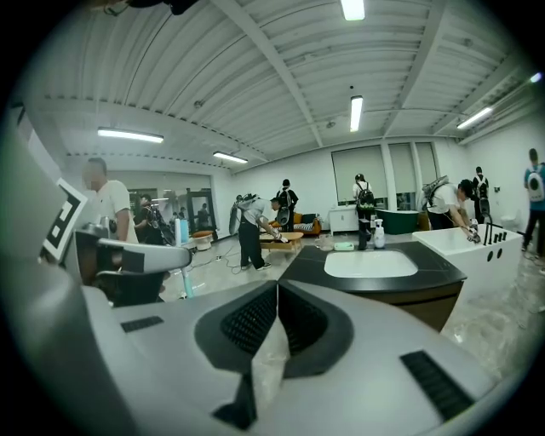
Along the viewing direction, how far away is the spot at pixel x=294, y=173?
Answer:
Roughly 432.1cm.
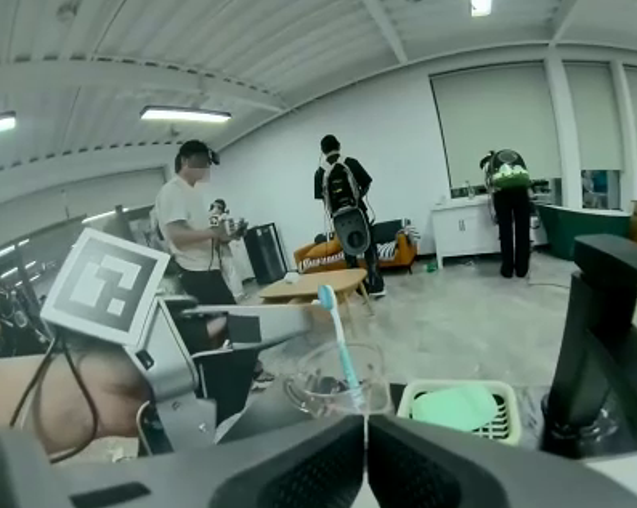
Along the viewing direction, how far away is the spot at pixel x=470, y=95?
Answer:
Roughly 264.1cm.
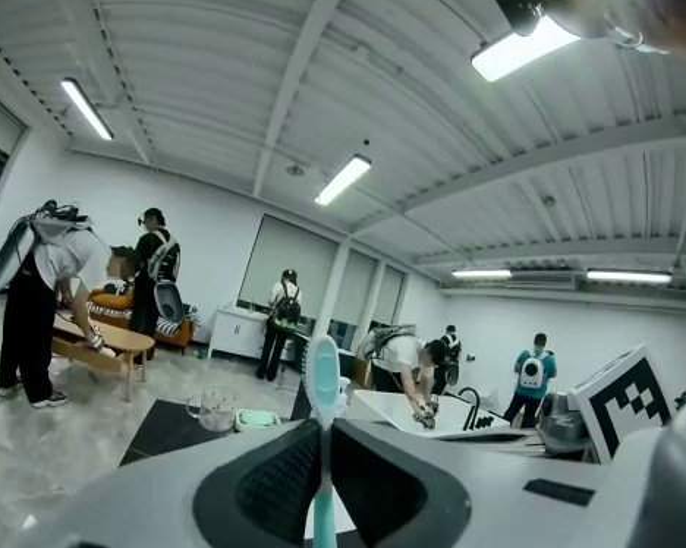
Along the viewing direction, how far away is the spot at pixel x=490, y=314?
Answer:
Roughly 448.8cm.
